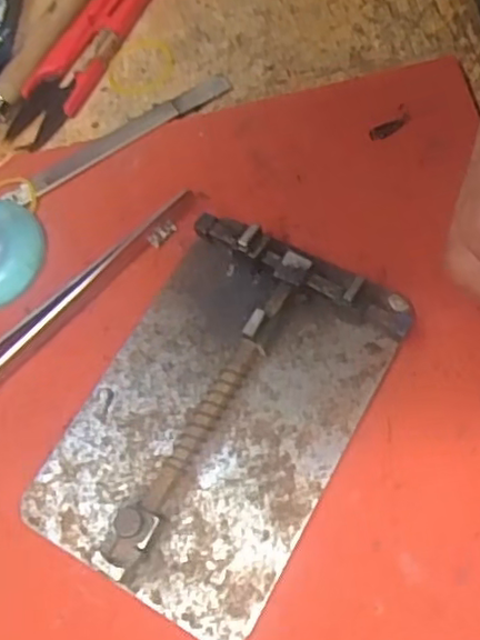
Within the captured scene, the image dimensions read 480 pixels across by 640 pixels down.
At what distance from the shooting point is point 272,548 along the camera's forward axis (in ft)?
0.668

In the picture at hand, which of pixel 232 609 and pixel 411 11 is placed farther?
pixel 411 11

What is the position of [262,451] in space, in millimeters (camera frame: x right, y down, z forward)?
(7, 40, 215)

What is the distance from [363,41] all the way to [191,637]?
0.746 ft

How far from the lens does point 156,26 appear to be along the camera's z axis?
0.298 metres

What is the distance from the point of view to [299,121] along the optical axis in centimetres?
26.4

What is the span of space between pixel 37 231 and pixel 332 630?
164 millimetres

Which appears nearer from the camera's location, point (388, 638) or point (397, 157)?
point (388, 638)

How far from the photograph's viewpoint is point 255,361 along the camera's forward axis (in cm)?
22.6

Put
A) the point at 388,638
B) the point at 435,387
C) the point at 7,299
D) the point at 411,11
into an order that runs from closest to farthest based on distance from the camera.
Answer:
the point at 388,638 < the point at 435,387 < the point at 7,299 < the point at 411,11

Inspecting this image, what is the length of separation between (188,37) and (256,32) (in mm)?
29

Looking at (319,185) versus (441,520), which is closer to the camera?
(441,520)

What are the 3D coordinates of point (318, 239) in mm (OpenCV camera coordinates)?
(28, -28, 243)

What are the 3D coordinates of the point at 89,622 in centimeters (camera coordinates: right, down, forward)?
(-4.2, 8.6, 20.6)

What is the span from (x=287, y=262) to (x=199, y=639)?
113mm

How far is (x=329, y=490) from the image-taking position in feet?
0.682

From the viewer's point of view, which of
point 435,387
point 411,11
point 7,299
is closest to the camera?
point 435,387

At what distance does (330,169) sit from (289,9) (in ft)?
0.287

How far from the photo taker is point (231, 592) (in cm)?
20.1

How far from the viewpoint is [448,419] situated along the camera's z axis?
211 millimetres

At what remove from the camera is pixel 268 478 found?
0.693 feet

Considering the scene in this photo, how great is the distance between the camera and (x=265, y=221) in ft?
0.814

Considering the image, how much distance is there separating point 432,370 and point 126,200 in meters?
0.128
